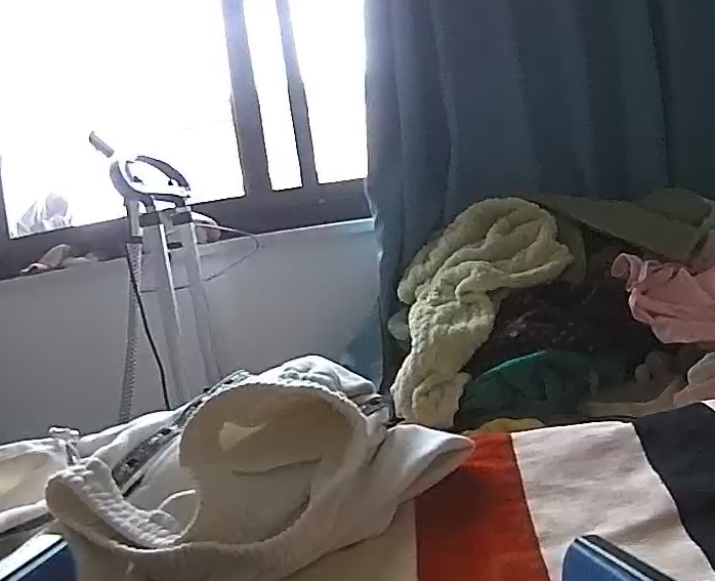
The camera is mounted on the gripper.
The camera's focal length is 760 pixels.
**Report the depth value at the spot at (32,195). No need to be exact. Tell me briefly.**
The distance from the camera to the spot at (32,195) is 2.02 metres.

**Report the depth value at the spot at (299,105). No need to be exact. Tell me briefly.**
The distance from the camera to the spot at (299,105) is 1.98 metres.

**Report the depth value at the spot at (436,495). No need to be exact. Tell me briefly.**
The distance from the camera to the spot at (436,495) is 0.63 metres.

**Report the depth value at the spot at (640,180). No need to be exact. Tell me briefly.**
The distance from the camera to the spot at (640,180) is 1.78 metres.

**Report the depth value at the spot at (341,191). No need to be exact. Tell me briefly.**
The distance from the camera to the spot at (341,191) is 1.96 metres.

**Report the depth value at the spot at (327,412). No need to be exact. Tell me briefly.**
The distance from the camera to the spot at (327,412) is 0.58 metres.

